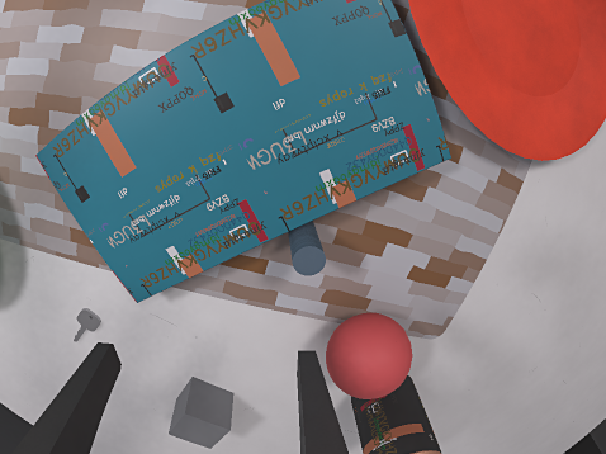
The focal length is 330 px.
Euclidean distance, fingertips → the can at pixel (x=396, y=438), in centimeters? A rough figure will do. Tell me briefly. Around 23 centimeters, I'd say.
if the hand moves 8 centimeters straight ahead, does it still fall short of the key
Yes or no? Yes.
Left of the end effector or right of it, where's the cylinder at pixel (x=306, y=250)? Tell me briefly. Right!
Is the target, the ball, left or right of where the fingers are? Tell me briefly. Right, I think.
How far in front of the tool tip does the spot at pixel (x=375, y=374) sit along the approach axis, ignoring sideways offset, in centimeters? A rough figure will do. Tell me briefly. It's 7 centimeters.
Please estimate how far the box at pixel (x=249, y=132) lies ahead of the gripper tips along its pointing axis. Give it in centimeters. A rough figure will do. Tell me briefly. 11 centimeters more.
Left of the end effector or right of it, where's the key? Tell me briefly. My answer: left.
